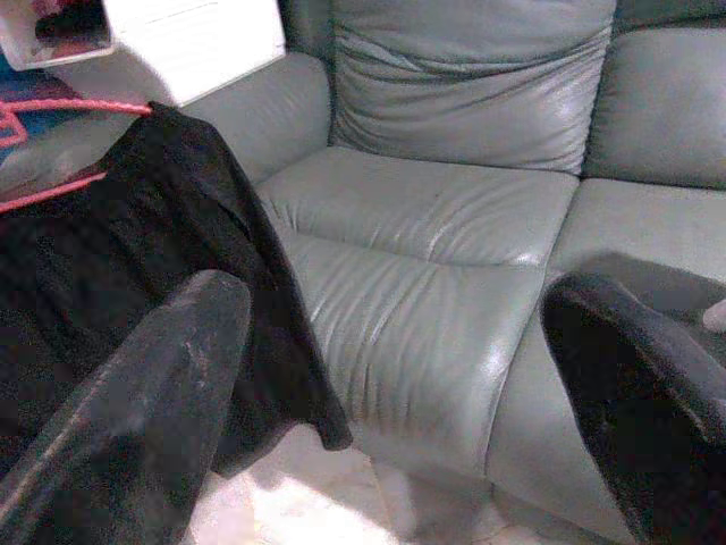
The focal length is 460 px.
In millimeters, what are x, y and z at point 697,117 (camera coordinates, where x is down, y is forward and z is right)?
(-243, 726, 522)

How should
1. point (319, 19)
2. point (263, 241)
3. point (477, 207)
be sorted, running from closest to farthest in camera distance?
1. point (263, 241)
2. point (477, 207)
3. point (319, 19)

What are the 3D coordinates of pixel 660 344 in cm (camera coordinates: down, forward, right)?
(1.1, 6.8, 4.3)

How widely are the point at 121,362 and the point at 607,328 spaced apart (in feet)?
0.249

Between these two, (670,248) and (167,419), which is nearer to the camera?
(167,419)

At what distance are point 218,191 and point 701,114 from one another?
743mm

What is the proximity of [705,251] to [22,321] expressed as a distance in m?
0.797

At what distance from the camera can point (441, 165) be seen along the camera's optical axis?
2.916 feet

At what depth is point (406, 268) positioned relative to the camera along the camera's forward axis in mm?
644

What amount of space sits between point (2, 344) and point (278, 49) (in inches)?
31.49

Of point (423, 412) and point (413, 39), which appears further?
point (413, 39)

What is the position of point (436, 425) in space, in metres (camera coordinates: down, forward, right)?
(0.172, 0.515, 0.077)

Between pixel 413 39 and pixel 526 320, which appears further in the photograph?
pixel 413 39

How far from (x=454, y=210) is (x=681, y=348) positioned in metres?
0.708

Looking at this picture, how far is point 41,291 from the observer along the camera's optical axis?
46.5 centimetres

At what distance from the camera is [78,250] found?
0.465 m

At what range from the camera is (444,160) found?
0.898 meters

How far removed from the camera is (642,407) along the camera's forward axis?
2.71 inches

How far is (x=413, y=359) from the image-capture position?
52.5 cm

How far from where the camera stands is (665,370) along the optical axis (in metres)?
0.064

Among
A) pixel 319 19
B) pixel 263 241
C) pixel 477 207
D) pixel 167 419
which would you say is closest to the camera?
pixel 167 419

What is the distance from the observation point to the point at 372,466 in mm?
864

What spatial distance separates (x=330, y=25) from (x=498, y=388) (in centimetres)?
82.2
